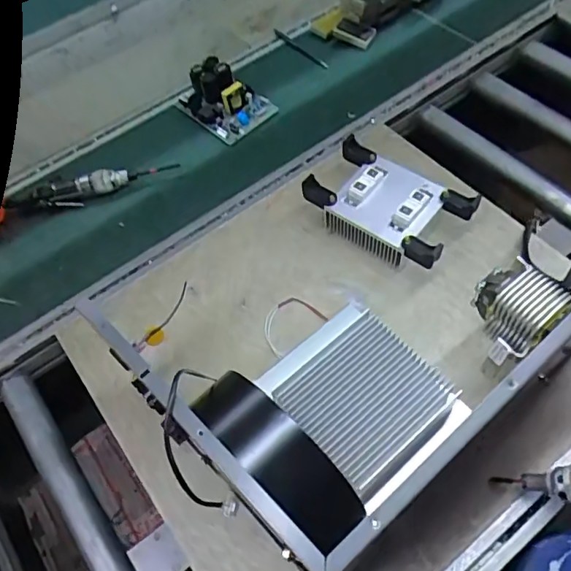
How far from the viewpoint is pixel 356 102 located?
1030mm

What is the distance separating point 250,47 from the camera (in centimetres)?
116.4

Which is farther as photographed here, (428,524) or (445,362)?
(445,362)

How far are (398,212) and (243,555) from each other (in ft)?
1.694

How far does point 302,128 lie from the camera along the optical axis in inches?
41.16

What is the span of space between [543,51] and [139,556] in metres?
1.242

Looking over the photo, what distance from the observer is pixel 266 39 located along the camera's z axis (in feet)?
3.755

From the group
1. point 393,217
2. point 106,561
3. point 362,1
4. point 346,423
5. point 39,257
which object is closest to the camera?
point 346,423

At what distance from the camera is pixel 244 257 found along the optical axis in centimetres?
87.5

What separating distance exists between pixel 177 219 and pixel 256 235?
156mm

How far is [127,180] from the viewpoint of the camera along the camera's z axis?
0.961 metres

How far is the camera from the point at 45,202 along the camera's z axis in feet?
3.101

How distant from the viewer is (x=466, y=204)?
0.830m

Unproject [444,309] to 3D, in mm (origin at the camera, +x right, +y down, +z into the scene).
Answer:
(239, 37, 805)

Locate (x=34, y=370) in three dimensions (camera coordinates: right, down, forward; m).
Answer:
(-0.389, 0.132, 0.829)

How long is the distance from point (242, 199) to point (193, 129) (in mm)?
204

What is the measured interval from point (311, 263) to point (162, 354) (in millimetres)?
275

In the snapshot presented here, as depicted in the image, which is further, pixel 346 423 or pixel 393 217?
pixel 393 217

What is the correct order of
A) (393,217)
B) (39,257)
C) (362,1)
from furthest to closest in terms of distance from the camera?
(362,1)
(39,257)
(393,217)

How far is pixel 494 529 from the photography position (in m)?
0.643

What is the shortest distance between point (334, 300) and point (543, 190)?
0.428 m

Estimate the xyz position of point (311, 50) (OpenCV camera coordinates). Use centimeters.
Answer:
(5.5, -49.6, 113.0)
